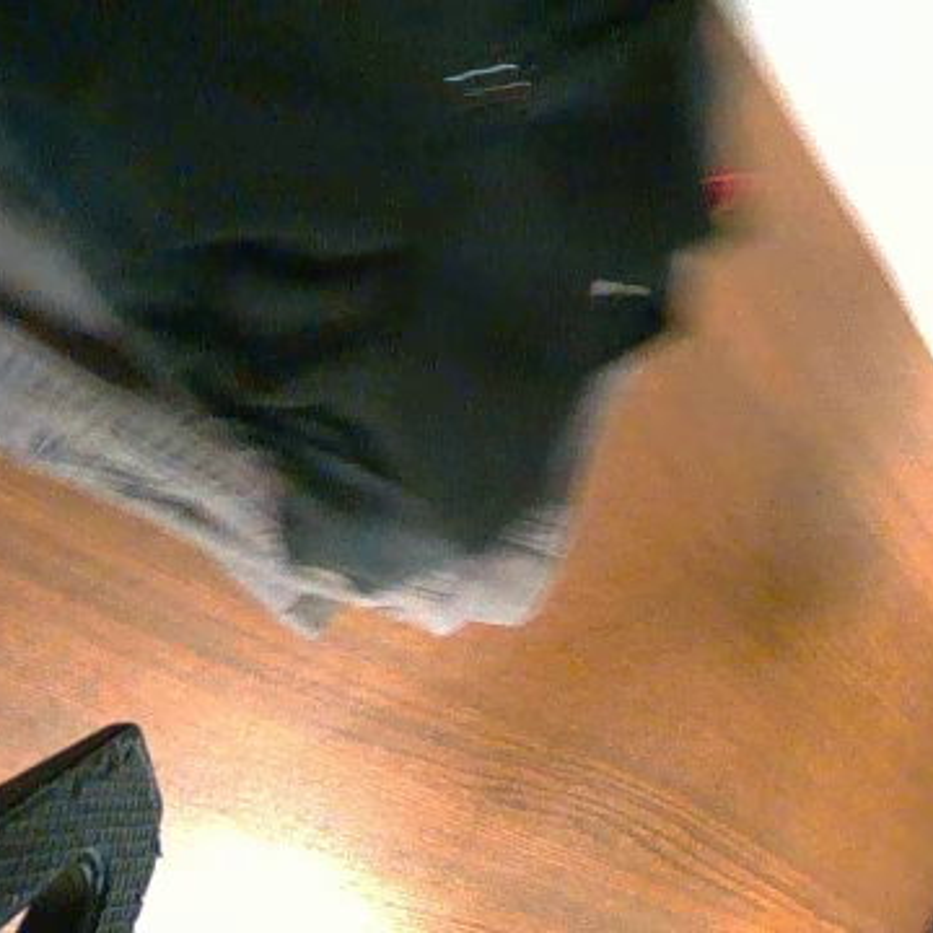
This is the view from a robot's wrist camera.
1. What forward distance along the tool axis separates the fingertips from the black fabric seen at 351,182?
0.145 m
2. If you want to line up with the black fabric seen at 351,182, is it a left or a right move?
left
